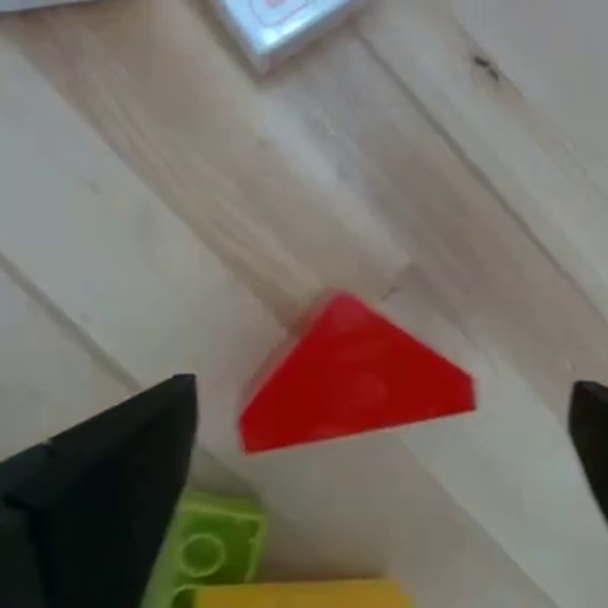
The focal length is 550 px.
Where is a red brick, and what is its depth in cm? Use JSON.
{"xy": [355, 392], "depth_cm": 14.0}
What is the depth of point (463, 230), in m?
0.177
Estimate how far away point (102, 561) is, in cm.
7.2
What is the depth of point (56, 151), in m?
0.157
